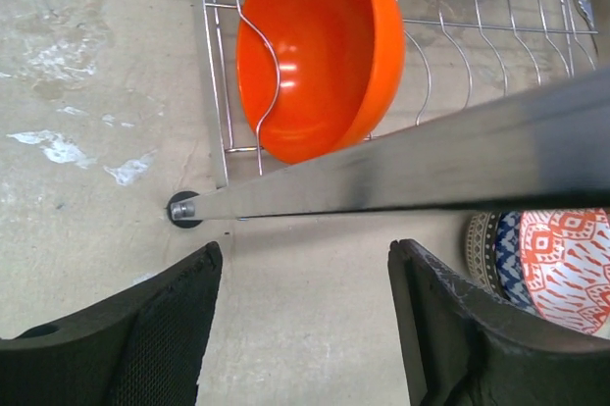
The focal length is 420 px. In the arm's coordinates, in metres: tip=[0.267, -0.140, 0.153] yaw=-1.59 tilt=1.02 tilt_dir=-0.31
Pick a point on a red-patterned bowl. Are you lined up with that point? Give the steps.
Red-patterned bowl: at (568, 248)
Spot straight below the gripper: (226, 236)
Offset right in the picture ≈ 0.227 m
Offset up in the picture ≈ -0.008 m
Picture right, in the arm's axes = (cos(yaw), sin(yaw)) = (cos(-1.59), sin(-1.59)) = (-0.019, -1.000)
Picture up, in the arm's axes = (-sin(yaw), cos(yaw)) = (1.000, -0.019)
Move = offset right × picture right + offset up × picture up = 0.227 × (-0.019, -1.000) + (-0.008) × (1.000, -0.019) = (-0.012, -0.227) m
Target = tip + move = (0.267, -0.140) + (-0.012, -0.227) = (0.255, -0.367) m
Length of the move = √((-0.012)² + (-0.227)²) = 0.227 m
Lined up (within 0.02 m)? 0.227 ≥ 0.02, so no
